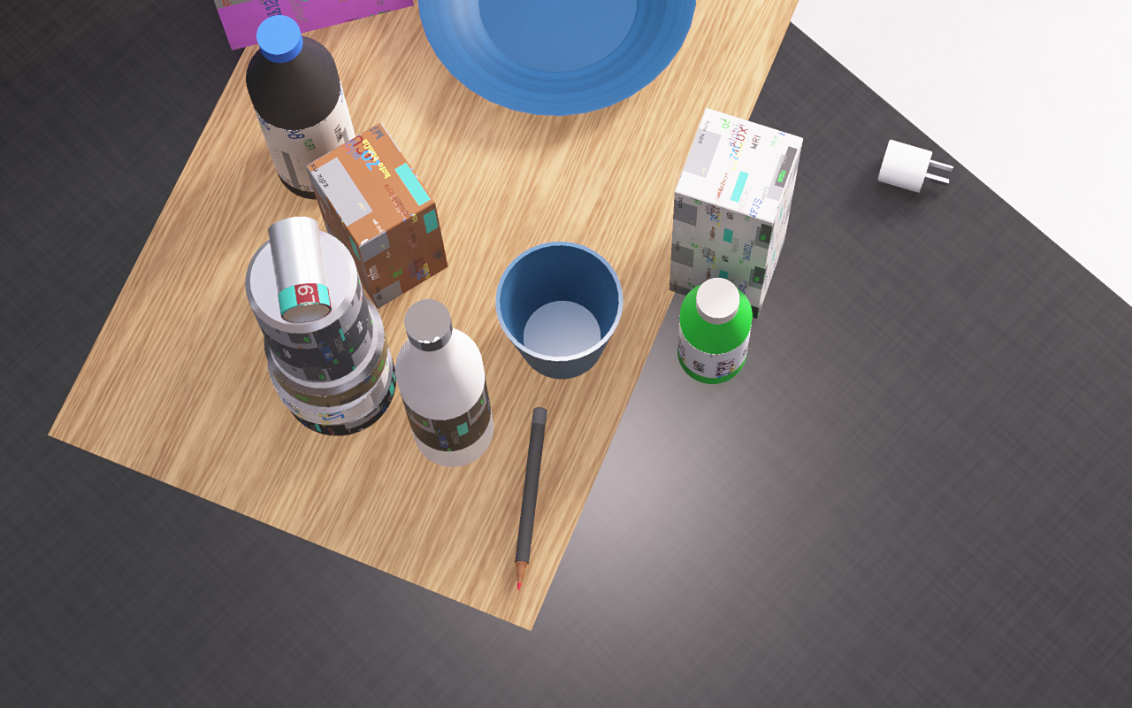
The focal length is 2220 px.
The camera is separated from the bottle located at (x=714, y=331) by one hundred fifty-seven centimetres.
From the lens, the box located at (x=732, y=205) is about one hundred fifty centimetres away.
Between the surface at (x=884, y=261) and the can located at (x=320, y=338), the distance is forty-six centimetres.
